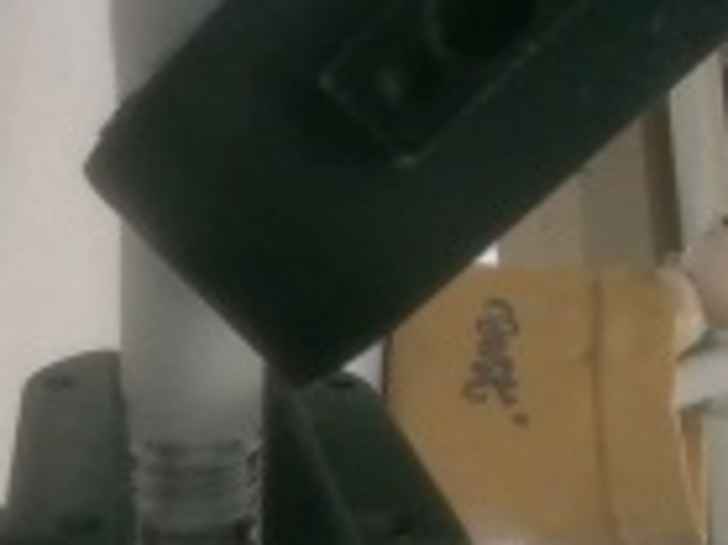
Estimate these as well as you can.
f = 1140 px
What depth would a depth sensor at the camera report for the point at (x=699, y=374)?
Around 33.4 cm.
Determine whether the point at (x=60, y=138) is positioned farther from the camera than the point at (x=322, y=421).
Yes.
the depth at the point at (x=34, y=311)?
Around 16.7 cm.
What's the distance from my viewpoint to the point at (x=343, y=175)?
Around 6.4 cm.
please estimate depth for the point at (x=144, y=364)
Around 8.1 cm.
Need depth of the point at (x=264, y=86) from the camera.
Around 6.3 cm.
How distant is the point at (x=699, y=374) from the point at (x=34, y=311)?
Around 21.7 cm.
